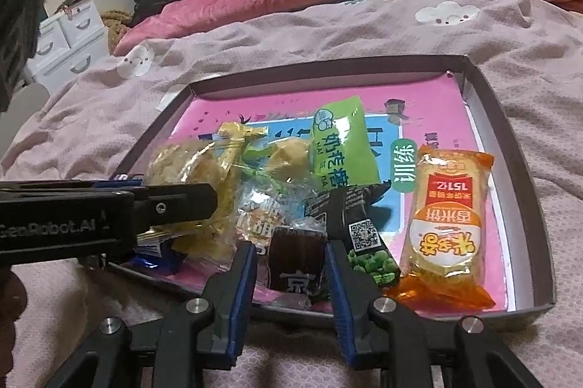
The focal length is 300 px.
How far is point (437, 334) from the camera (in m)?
0.07
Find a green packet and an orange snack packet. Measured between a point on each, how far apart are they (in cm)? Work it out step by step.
Green packet: pixel (343, 157), depth ≈ 18.0 cm
Orange snack packet: pixel (441, 258), depth ≈ 11.2 cm
Difference across the image ≈ 5.7 cm
Depth difference = 18.0 − 11.2 = 6.8 cm
Straight-line distance = √(difference across the image² + depth difference²) = √(5.7² + 6.8²) = 8.9 cm
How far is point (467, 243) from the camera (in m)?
0.11
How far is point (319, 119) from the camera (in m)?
0.20
